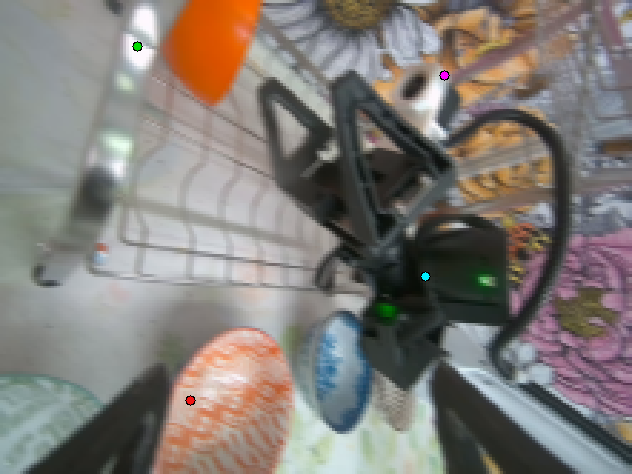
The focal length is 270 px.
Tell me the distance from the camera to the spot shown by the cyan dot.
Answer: Roughly 22.5cm.
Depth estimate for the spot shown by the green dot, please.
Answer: Roughly 8.8cm.
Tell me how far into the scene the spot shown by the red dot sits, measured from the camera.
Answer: Roughly 22.0cm.
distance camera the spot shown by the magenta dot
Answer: Roughly 20.0cm.
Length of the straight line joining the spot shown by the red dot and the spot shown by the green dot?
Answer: Roughly 23.4cm.
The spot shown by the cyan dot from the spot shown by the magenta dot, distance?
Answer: Roughly 14.5cm.
